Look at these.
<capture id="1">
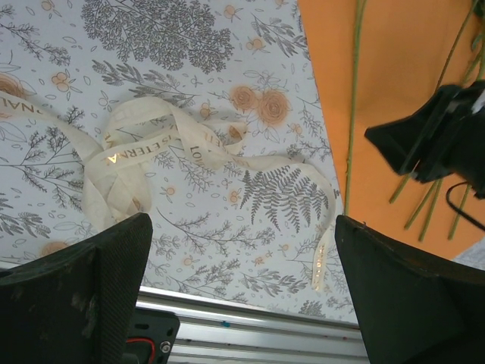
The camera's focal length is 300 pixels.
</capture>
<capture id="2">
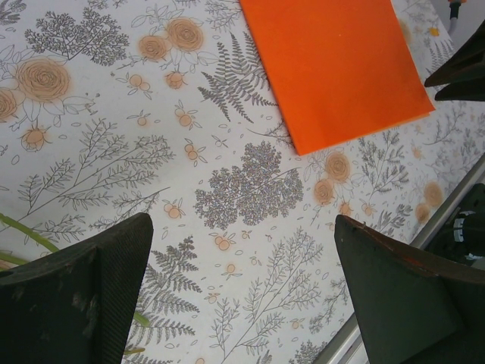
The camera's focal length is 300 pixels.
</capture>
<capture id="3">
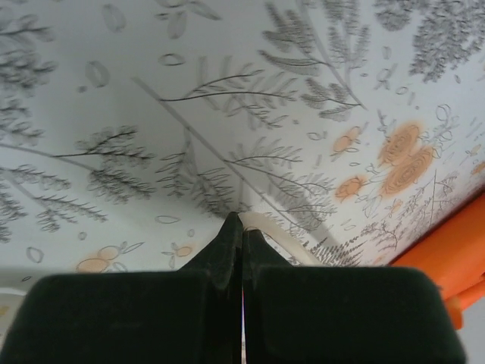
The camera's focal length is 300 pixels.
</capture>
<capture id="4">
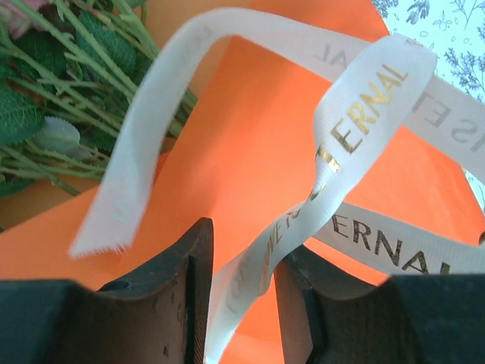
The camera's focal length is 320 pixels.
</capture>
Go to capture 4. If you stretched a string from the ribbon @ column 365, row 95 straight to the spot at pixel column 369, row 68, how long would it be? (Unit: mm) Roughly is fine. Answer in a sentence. The distance from the ribbon @ column 365, row 95 to the spot at pixel column 369, row 68 is 10 mm.
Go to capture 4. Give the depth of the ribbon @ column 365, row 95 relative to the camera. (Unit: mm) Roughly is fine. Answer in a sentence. The ribbon @ column 365, row 95 appears at a camera distance of 97 mm.
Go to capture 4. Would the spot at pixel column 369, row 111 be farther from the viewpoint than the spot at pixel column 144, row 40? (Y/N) N
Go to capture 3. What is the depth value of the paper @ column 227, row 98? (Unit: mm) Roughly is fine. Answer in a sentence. The paper @ column 227, row 98 sits 104 mm from the camera.
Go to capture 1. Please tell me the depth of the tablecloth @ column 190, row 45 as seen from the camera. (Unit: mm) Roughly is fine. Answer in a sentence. Relative to the camera, the tablecloth @ column 190, row 45 sits at a depth of 327 mm.
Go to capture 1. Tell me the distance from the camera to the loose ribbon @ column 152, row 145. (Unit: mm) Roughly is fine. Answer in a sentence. The camera depth at the loose ribbon @ column 152, row 145 is 308 mm.
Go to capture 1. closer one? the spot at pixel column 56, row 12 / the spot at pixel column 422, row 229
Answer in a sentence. Checking the spot at pixel column 56, row 12 against the spot at pixel column 422, row 229, the one with less depth is the spot at pixel column 56, row 12.
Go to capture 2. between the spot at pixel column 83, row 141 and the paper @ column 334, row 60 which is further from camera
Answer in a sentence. When the spot at pixel column 83, row 141 and the paper @ column 334, row 60 are compared by camera distance, the farther is the paper @ column 334, row 60.
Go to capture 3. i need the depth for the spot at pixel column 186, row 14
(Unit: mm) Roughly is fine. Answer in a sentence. The picture puts the spot at pixel column 186, row 14 at a depth of 80 mm.
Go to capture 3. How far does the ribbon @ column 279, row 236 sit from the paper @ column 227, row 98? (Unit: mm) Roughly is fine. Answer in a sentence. The distance separating the paper @ column 227, row 98 and the ribbon @ column 279, row 236 is roughly 107 mm.
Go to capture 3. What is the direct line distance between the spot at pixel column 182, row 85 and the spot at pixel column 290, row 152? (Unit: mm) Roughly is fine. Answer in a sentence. The spot at pixel column 182, row 85 and the spot at pixel column 290, row 152 sit about 63 mm from each other.
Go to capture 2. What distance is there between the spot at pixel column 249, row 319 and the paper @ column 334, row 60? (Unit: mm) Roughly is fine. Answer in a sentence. The straight-line distance between the spot at pixel column 249, row 319 and the paper @ column 334, row 60 is 340 mm.
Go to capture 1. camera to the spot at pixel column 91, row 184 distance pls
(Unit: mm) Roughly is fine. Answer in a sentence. The spot at pixel column 91, row 184 is at a depth of 274 mm.
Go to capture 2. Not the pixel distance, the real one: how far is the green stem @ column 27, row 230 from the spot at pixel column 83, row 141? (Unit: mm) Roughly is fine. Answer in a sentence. A string stretched from the green stem @ column 27, row 230 to the spot at pixel column 83, row 141 would measure 87 mm.
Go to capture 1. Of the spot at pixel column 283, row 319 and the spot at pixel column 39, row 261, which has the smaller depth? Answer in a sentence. Measured from the camera, the closer of the spot at pixel column 283, row 319 and the spot at pixel column 39, row 261 is the spot at pixel column 39, row 261.
